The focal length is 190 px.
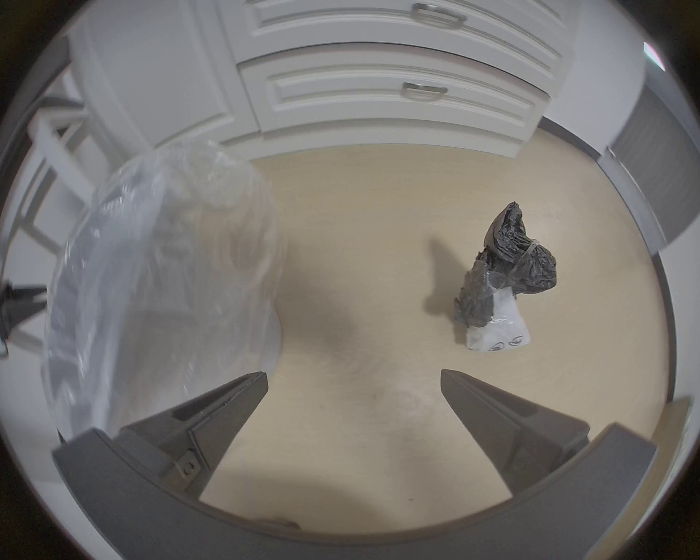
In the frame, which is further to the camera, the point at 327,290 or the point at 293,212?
the point at 293,212

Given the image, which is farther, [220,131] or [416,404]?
[220,131]

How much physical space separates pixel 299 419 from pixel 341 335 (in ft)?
0.448

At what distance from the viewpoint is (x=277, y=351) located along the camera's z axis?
0.868ft

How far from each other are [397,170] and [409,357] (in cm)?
40.4

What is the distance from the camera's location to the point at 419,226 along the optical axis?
0.341 meters

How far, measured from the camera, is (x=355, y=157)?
431 millimetres

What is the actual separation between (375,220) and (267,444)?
0.417 metres

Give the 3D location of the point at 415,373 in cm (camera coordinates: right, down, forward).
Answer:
(9.2, 13.3, 24.5)

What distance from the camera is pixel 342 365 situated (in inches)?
9.99

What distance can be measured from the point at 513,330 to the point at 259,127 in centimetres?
65.1

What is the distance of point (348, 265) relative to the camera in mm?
314

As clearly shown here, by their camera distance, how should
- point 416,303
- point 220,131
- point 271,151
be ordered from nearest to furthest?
point 416,303 < point 220,131 < point 271,151

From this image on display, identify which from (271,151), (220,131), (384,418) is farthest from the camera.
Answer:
(271,151)

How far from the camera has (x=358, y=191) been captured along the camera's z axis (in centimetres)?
38.1

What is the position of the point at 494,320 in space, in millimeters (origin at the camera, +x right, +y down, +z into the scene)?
(183, 51, 203)

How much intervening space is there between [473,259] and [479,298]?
14.4 centimetres

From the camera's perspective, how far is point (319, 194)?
0.381 meters

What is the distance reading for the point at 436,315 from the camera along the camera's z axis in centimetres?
27.6

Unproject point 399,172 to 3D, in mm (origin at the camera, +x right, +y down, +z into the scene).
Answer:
(115, -256, 404)

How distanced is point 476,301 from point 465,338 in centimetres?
8.9

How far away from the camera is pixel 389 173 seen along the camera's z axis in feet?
1.320

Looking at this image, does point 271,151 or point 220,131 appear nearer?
point 220,131
